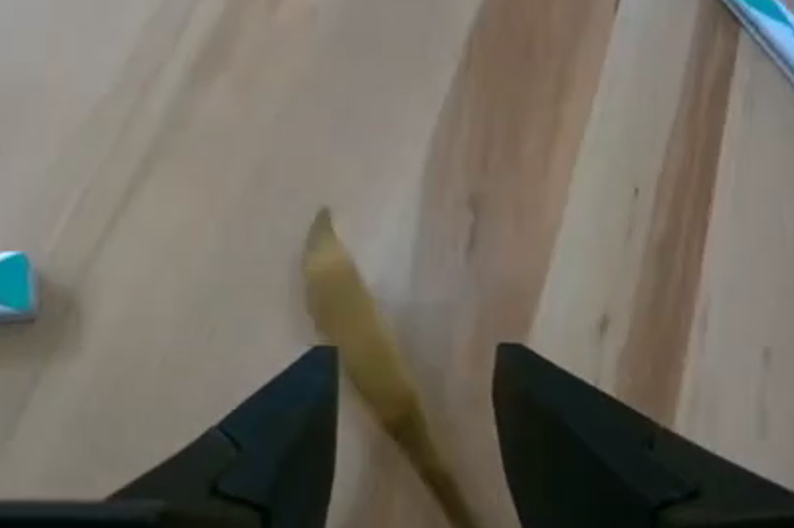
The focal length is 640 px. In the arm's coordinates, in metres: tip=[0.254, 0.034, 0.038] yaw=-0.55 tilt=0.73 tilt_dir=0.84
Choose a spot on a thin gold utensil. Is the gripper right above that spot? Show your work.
Thin gold utensil: at (351, 327)
Spot straight below the gripper: (375, 418)
Offset right in the image ~ -0.006 m
Offset up in the image ~ 0.022 m
Image right, in the arm's axes = (cos(yaw), sin(yaw)) = (cos(-0.55), sin(-0.55)) = (0.853, -0.523)
Image up, in the arm's axes = (-sin(yaw), cos(yaw)) = (0.523, 0.853)
Move = offset right * image right + offset up * image up = -0.006 * (0.853, -0.523) + 0.022 * (0.523, 0.853) = (0.006, 0.022) m
Goal = tip + move = (0.254, 0.034) + (0.006, 0.022) = (0.260, 0.056) m
Length of the move = sqrt(0.006**2 + 0.022**2) = 0.023 m
Lined up (within 0.02 m)? 0.023 >= 0.02, so no
